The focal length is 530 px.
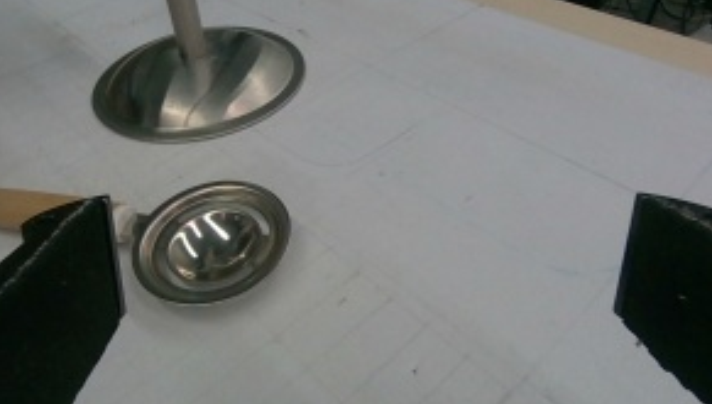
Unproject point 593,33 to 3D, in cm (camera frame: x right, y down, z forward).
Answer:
(17.4, -12.5, 40.6)

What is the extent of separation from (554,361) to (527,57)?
0.751 ft

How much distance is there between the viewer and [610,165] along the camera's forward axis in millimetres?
287

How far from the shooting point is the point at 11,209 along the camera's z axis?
0.817 feet

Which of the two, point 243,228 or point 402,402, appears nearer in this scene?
point 402,402

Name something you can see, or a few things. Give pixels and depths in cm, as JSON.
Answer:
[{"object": "scoop", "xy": [160, 233], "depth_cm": 24.2}]

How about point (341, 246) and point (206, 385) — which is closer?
point (206, 385)

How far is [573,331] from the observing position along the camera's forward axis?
21.6 centimetres

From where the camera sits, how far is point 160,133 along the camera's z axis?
12.31 inches

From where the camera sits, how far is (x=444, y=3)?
0.43 meters

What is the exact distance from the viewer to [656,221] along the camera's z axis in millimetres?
83

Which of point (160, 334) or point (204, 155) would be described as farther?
point (204, 155)

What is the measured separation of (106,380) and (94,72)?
0.26m

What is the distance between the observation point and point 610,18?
1.402ft

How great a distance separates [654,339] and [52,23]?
0.50m

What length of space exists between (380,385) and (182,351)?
80mm

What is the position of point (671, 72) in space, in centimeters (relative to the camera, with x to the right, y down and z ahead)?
(19.8, -8.2, 35.0)

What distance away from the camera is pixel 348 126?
1.042 feet
